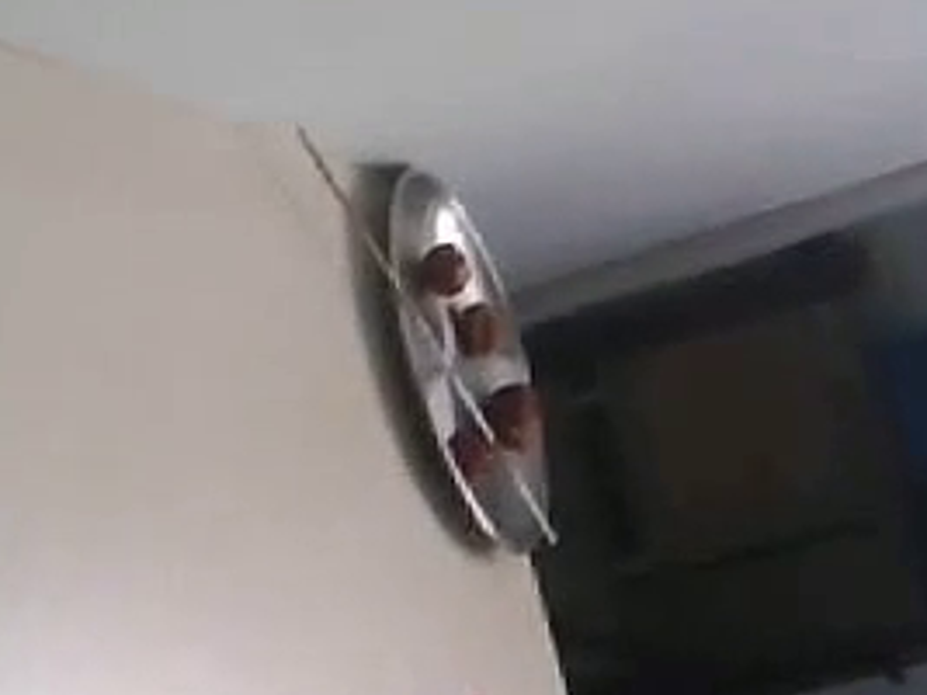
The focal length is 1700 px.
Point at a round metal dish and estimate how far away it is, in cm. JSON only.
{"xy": [508, 502], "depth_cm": 87.2}
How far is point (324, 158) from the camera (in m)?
0.770
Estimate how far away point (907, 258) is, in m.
3.430
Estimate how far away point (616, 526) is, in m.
3.557
